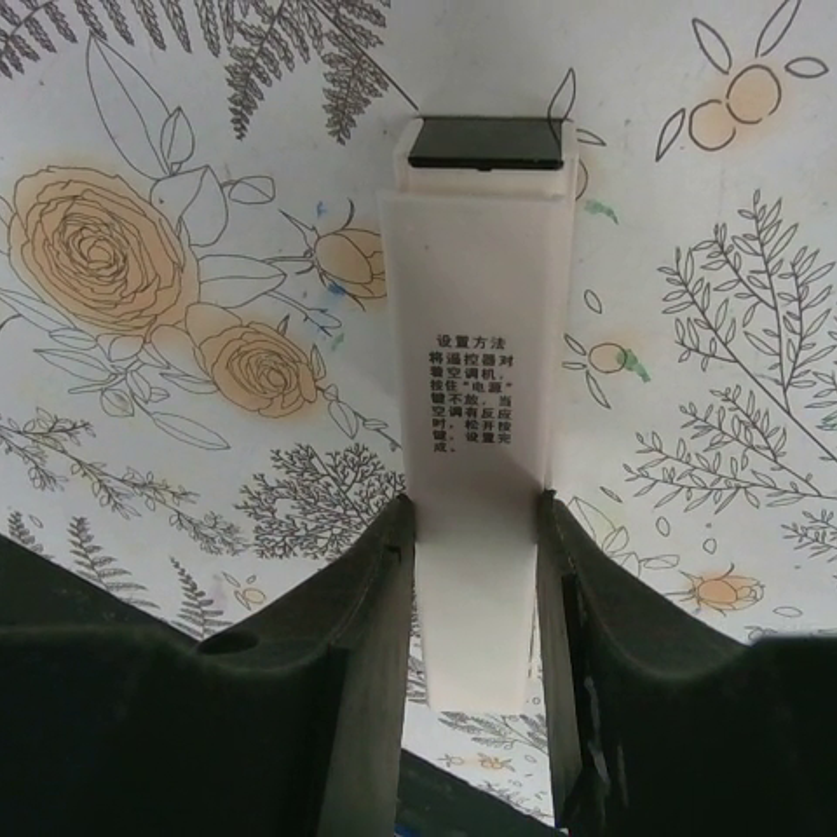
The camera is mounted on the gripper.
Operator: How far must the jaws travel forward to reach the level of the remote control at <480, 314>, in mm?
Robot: Approximately 9 mm
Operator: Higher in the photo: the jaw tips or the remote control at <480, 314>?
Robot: The remote control at <480, 314>
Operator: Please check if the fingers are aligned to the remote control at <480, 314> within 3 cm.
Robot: No
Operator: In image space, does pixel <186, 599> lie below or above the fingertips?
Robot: Below
